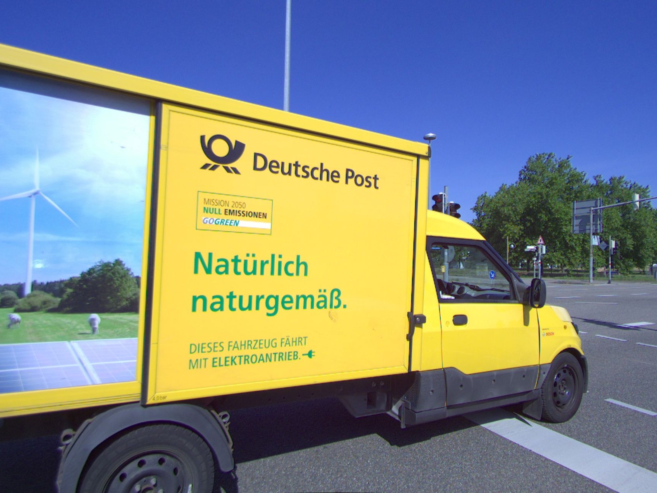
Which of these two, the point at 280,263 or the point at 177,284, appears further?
the point at 280,263

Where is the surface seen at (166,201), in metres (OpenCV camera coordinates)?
(-0.79, -0.21, 1.99)

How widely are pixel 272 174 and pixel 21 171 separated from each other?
1112 millimetres

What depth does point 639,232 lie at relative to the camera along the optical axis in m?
57.2

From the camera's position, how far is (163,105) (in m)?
1.95

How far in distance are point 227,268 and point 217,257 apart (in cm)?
8

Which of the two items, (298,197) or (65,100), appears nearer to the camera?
(65,100)

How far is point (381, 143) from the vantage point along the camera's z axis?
8.36 ft

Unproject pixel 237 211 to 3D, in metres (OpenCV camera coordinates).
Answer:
(-0.49, -0.18, 2.18)

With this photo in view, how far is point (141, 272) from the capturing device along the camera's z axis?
1.94 m

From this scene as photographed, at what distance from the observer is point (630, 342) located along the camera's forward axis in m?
7.17

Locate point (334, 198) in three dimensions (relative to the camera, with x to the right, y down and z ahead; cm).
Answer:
(3, -28, 243)

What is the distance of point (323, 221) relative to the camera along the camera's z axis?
2.42 meters

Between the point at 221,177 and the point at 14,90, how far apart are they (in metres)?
0.91

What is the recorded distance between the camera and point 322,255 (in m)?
2.40

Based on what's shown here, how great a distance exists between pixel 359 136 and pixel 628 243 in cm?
6650

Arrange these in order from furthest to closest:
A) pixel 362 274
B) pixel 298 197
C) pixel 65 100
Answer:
pixel 362 274
pixel 298 197
pixel 65 100

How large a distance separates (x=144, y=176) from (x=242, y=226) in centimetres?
52

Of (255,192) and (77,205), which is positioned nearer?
(77,205)

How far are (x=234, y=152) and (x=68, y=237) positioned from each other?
33.7 inches

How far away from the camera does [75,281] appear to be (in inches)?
71.9

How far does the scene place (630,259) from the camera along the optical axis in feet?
187

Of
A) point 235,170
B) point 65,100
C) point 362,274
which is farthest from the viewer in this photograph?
point 362,274
